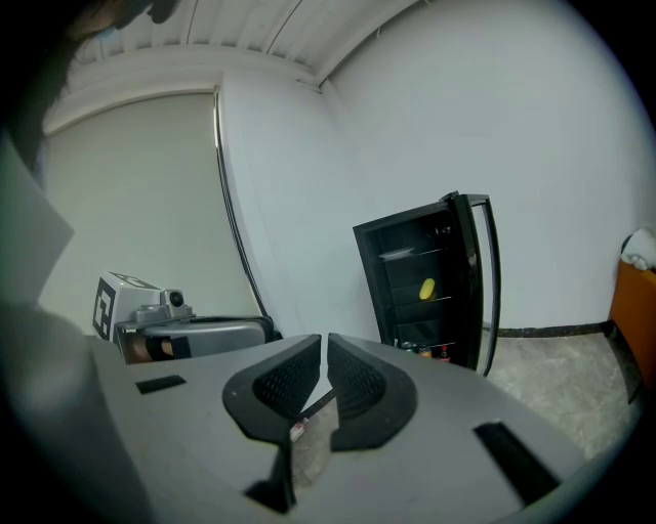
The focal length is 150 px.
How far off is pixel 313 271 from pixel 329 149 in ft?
3.34

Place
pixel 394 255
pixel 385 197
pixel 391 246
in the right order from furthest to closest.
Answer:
pixel 385 197
pixel 391 246
pixel 394 255

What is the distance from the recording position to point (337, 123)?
1239 mm

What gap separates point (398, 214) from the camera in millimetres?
515

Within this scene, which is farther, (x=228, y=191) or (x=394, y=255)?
(x=228, y=191)

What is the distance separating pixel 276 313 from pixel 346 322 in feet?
1.68

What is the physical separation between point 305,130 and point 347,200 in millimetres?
666

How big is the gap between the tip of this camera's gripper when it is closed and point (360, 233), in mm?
519

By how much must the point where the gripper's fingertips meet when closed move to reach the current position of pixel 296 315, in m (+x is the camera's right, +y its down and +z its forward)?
(-0.172, 0.263, 0.731)

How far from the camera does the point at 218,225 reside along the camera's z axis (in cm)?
84.1

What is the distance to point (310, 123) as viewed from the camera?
1.04 meters

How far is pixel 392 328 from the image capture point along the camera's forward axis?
0.71m

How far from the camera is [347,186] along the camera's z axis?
1.20 metres

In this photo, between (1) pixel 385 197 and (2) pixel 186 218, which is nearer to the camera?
(2) pixel 186 218

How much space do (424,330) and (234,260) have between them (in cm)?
124.3

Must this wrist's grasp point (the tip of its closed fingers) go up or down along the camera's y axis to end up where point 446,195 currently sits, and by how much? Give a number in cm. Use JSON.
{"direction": "up", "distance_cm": 26.5}

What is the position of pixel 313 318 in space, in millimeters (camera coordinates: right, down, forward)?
(-92, 354, 893)

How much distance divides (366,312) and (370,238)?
738 mm

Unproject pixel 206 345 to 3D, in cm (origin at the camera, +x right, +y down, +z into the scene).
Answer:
(-8.8, 6.2, 8.6)

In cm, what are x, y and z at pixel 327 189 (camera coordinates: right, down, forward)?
(-0.7, -51.1, 106.6)

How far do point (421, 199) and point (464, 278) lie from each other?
0.80 m

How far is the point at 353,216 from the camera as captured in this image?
119.0cm

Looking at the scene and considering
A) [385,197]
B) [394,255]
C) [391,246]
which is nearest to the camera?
[394,255]

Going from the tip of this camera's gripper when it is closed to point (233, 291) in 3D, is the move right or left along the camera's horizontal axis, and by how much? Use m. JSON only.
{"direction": "left", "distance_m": 0.582}

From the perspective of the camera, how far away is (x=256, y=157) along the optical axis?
76.8cm

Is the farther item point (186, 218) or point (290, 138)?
point (290, 138)

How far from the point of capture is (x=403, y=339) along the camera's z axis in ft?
2.83
